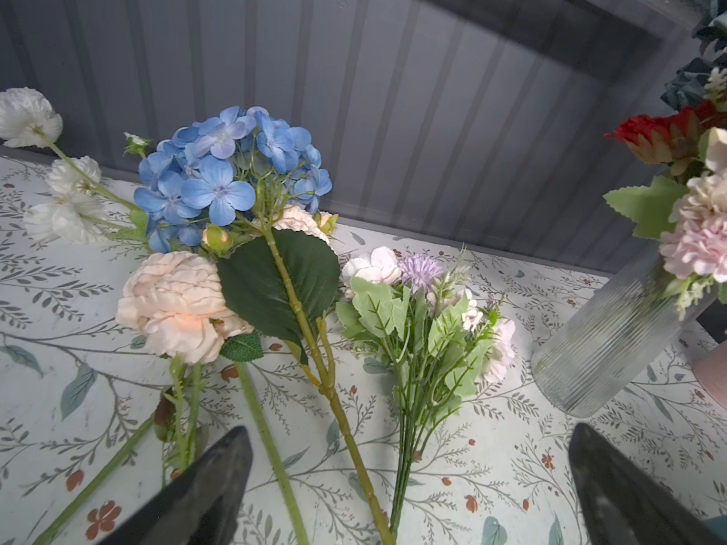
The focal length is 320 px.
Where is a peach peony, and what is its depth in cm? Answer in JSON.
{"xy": [171, 303], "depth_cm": 21.5}
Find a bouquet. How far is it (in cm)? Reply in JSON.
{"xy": [409, 312], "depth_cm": 30.1}
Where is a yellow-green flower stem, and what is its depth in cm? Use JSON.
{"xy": [276, 462], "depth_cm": 23.6}
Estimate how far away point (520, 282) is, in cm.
50.9
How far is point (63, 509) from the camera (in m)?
0.189
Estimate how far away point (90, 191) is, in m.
0.349
